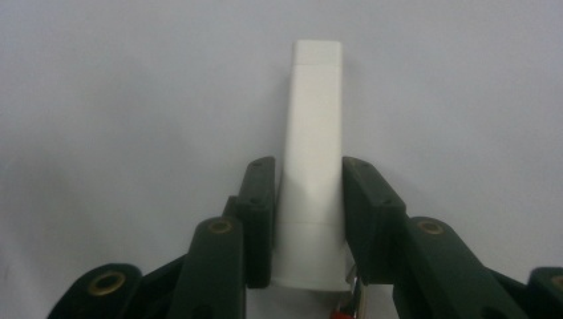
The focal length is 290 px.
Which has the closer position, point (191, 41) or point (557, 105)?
point (557, 105)

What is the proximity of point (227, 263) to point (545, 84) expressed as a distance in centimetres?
14.2

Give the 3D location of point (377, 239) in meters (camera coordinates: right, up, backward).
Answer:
(0.022, -0.019, -0.067)

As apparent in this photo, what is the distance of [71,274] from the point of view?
11.4 cm

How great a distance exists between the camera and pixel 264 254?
2.71 inches

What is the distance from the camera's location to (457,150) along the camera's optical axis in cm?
11.2

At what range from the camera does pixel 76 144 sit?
131 millimetres

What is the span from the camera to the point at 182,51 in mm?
140

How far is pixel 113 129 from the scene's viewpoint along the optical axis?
131 mm

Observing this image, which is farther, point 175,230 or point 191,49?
point 191,49

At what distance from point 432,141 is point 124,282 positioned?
0.368 ft

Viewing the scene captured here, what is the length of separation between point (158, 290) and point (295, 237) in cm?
3.5

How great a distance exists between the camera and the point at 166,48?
0.142 metres

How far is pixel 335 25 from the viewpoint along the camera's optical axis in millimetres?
136

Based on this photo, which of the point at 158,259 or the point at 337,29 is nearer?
the point at 158,259

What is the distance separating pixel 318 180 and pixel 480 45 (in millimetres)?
105

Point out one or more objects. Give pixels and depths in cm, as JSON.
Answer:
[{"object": "white rectangular stick", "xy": [318, 100], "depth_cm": 8.8}]

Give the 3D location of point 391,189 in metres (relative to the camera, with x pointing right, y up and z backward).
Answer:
(0.027, -0.007, -0.071)
